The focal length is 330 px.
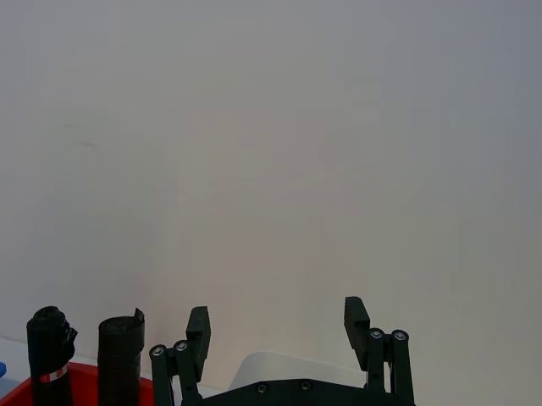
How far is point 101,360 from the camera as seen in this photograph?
0.369 meters

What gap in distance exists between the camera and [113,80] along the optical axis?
0.454 metres

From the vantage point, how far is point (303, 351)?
1.542 ft

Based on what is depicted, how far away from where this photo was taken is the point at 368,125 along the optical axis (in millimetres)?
395

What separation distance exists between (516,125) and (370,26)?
0.194 m

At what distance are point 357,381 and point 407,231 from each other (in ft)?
0.644

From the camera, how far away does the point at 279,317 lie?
0.467 meters

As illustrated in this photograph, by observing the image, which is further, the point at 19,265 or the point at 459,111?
the point at 19,265

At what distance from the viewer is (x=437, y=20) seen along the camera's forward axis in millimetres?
359

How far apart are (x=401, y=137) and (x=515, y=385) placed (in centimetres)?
34.4

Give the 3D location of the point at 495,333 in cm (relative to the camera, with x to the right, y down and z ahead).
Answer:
(28.1, 16.2, 40.9)

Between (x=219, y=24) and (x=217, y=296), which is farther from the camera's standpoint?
(x=217, y=296)

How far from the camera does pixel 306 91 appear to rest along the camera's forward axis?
40.2 centimetres

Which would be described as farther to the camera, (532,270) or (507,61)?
(532,270)

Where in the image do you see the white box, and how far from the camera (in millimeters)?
(279, 368), 429 millimeters

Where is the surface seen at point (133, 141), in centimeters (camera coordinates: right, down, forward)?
(-18.9, -8.7, 46.4)

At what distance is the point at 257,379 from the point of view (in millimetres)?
429

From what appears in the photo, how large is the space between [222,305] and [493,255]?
1.170 feet
